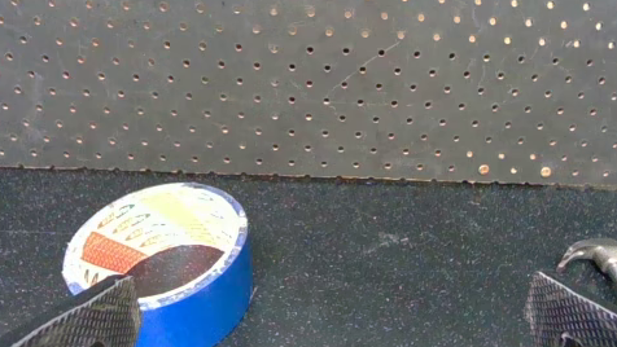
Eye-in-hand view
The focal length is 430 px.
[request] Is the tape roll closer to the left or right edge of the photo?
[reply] left
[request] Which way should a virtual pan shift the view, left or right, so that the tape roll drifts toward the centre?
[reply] left
